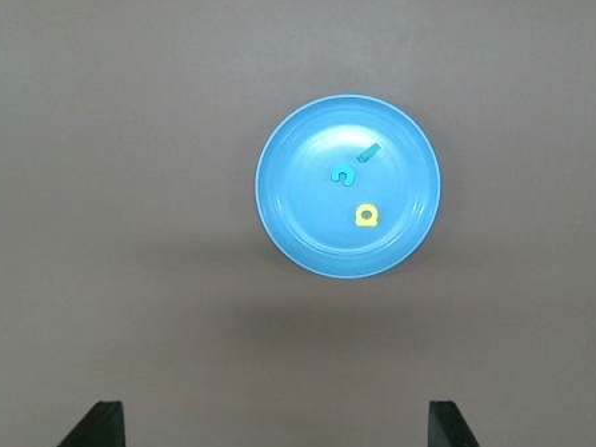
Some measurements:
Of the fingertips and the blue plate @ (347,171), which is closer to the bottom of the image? the fingertips
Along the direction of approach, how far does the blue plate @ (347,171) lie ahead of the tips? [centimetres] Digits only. 41.0
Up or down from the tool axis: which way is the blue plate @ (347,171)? up
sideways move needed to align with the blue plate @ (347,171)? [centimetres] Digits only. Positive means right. +4.9
